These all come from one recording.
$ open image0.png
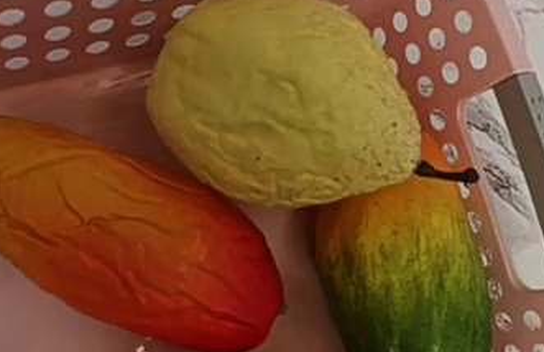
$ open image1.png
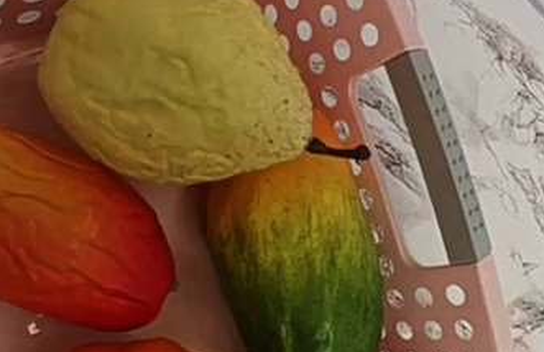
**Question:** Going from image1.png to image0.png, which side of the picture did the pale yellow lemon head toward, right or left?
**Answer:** Right

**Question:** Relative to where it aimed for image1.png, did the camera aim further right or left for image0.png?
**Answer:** Left

